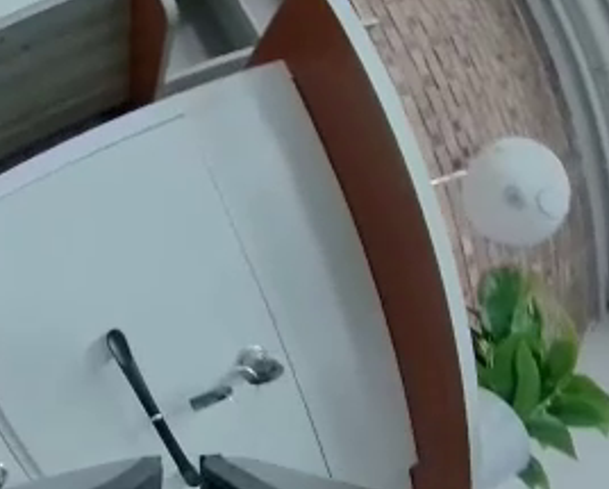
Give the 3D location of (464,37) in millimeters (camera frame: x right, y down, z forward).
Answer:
(586, -707, 1160)

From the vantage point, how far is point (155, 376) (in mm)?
175

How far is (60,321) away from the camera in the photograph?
151mm

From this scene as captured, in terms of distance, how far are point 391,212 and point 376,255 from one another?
3.9cm

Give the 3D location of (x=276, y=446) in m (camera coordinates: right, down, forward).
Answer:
(-0.012, 0.135, 0.211)

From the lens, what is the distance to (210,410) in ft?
0.624

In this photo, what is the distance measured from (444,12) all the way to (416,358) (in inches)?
51.24

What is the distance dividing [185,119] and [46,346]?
15.6 centimetres

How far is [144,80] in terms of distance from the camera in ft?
1.466

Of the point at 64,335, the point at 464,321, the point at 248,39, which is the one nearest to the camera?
the point at 64,335

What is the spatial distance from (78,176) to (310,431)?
22.2 cm

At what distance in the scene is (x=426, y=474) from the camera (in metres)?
0.270

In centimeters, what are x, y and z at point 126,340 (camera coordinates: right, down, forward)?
(-9.2, 5.0, 15.9)

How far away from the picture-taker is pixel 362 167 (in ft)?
0.697

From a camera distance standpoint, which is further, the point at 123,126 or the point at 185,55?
the point at 185,55

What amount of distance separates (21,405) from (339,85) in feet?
0.857

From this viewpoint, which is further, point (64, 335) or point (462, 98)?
point (462, 98)

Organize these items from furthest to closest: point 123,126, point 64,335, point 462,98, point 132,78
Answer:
point 462,98 > point 132,78 > point 123,126 > point 64,335

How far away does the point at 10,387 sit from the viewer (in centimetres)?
13.4

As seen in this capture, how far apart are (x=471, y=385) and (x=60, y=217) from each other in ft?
0.866

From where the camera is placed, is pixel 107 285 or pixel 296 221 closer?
pixel 107 285

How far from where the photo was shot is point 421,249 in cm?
20.0

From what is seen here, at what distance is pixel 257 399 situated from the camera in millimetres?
205
